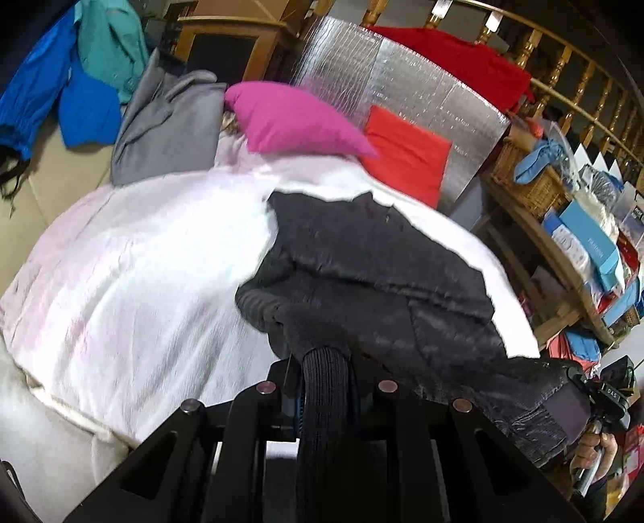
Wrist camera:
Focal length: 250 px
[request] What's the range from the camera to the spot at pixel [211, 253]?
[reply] 33.2 centimeters
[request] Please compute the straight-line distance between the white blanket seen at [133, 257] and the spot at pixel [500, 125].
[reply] 137.0 centimeters
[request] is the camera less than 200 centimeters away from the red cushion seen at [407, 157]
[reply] yes
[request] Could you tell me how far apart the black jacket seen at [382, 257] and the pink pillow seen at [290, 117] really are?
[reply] 37.4 centimeters
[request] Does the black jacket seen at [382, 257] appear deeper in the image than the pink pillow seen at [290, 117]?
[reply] no
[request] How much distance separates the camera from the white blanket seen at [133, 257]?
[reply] 27.8 centimeters
